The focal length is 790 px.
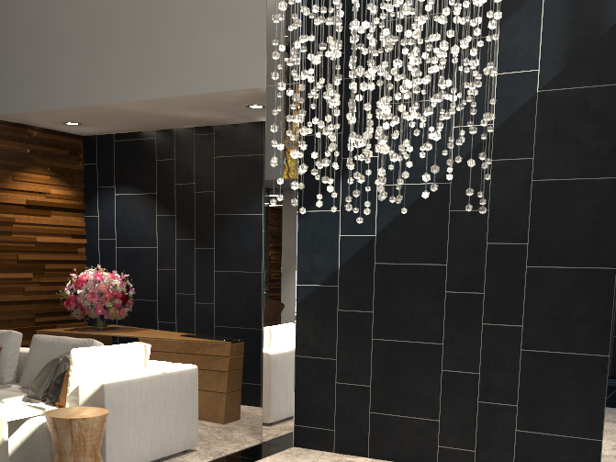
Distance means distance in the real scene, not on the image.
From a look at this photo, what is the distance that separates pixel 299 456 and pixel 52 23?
447 cm

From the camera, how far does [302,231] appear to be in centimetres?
620

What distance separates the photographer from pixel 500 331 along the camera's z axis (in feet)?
17.8

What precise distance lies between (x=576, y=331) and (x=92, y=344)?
3560 millimetres

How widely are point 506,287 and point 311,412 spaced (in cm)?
181

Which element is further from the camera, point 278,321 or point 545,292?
point 278,321

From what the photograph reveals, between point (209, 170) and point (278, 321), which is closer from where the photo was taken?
point (278, 321)

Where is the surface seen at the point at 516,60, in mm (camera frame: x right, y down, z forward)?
(1351, -1077, 5480)

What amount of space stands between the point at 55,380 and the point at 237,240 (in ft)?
9.41

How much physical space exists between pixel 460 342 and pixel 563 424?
0.89 m

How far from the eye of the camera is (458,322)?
5.56m

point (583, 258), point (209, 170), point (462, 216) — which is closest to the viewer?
point (583, 258)

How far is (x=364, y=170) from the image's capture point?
5975 mm

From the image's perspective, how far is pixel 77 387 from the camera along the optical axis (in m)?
5.29

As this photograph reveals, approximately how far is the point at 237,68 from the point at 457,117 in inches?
73.6

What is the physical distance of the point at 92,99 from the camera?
728 cm

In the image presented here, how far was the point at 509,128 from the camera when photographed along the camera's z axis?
5.47 meters

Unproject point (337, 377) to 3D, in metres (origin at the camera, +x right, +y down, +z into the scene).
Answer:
(0.23, 1.12, 6.00)

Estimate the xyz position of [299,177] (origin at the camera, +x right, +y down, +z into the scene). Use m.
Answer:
(-0.06, -0.39, 6.23)

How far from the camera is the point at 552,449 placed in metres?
5.19

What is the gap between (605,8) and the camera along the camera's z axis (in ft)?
17.2

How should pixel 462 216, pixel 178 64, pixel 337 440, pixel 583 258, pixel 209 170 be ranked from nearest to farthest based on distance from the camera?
pixel 583 258
pixel 462 216
pixel 337 440
pixel 178 64
pixel 209 170
